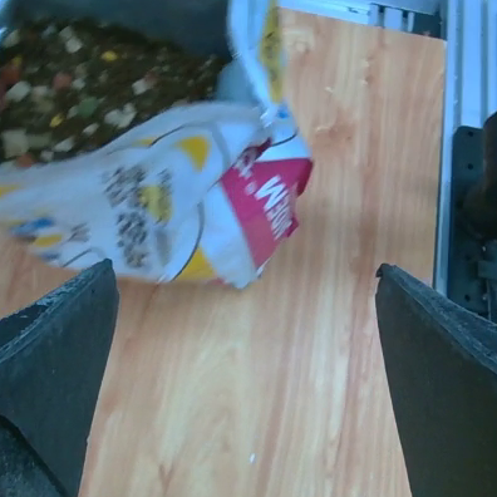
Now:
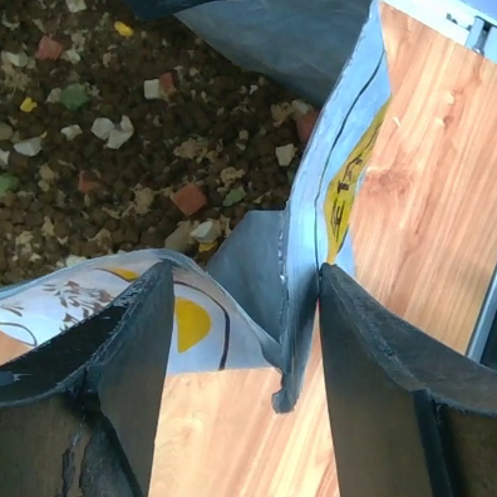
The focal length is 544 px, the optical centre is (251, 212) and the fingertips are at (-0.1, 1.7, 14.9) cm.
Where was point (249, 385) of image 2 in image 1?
[271, 306]
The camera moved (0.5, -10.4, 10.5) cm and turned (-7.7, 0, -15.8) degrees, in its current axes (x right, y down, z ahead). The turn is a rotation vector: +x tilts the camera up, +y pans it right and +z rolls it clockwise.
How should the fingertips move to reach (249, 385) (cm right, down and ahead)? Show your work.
In image 1: (271, 306)
Lens distortion: small
Without the rotation = (271, 306) rotated by (7.7, 0, 15.8) degrees = (255, 235)
Shift in y = 235 − 385 = -150 px
Pixels from centre = 235 − 212 = 23 px
Depth = (focal length × move down − pixels from centre × move ahead) ÷ shift = (544 × (-10.4) − 23 × 10.5) ÷ (-150) = (-5657.6 − 241.5) ÷ (-150) = -5899.1 ÷ (-150) = 39.3 cm
Right of the camera = (x − centre x) × depth ÷ focal length = (249 − 251) × 39.3 ÷ 544 = -0.1 cm
Down from the camera = (y − centre y) × depth ÷ focal length = (385 − 212) × 39.3 ÷ 544 = 12.5 cm
Offset = (right, down, depth) − fingertips = (-0.1, 12.5, 39.3) − (-0.1, 1.7, 14.9) = (0.0, 10.8, 24.4) cm
If I closed now, would that point be between the fingertips? no
